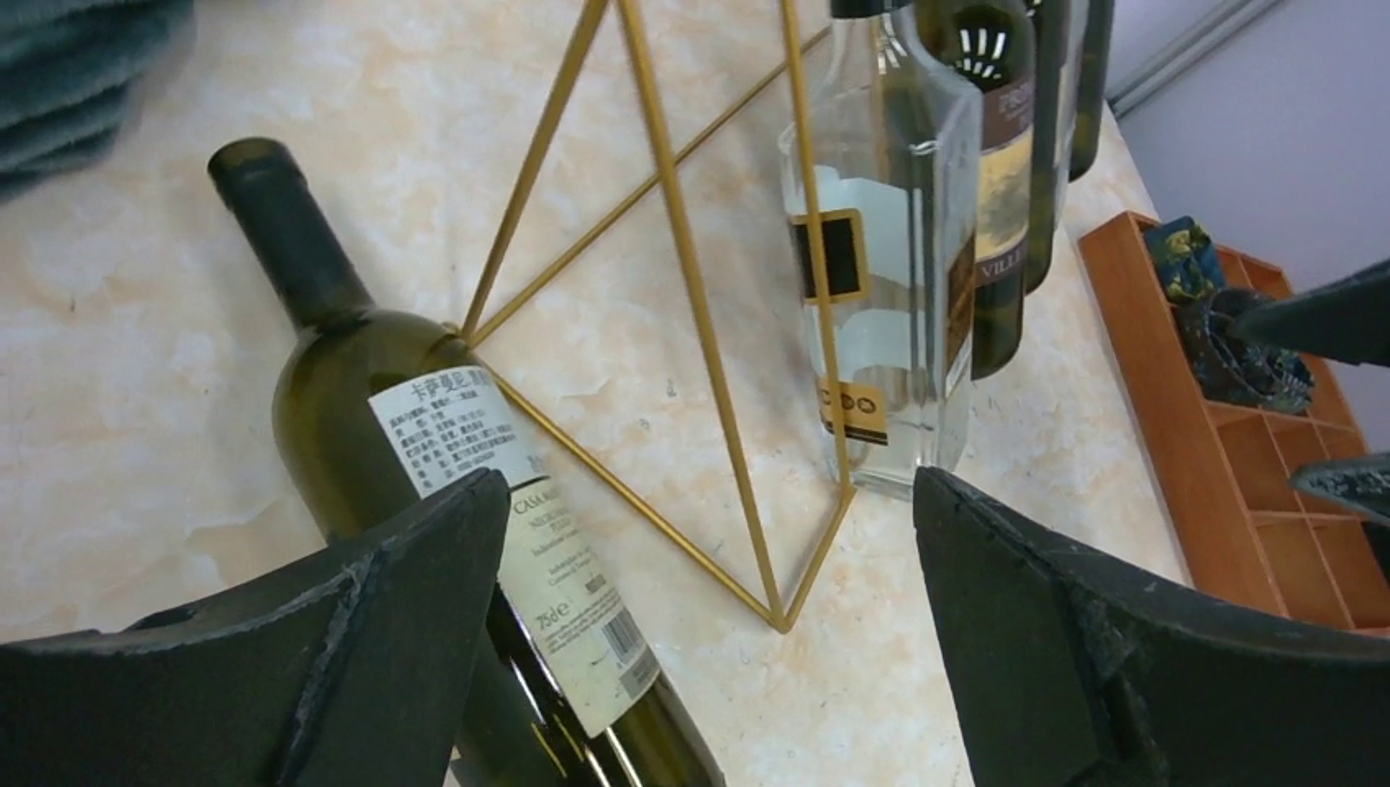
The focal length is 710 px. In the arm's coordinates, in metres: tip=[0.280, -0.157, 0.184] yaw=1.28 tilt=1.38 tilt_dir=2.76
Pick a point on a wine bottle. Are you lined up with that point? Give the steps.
Wine bottle: pixel (982, 45)
Spot straight below the gripper: (566, 582)
Offset right in the picture ≈ 0.139 m
Offset up in the picture ≈ 0.236 m
Picture right, in the arm's axes = (cos(yaw), sin(yaw)) = (cos(1.28), sin(1.28)) = (0.287, 0.958)
Picture up, in the arm's axes = (-sin(yaw), cos(yaw)) = (-0.958, 0.287)
Move = offset right × picture right + offset up × picture up = 0.139 × (0.287, 0.958) + 0.236 × (-0.958, 0.287) = (-0.186, 0.201) m
Target = tip + move = (0.280, -0.157) + (-0.186, 0.201) = (0.094, 0.044) m
Distance to move = √((-0.186)² + 0.201²) = 0.274 m
Lined up (within 0.02 m)? 0.274 ≥ 0.02, so no
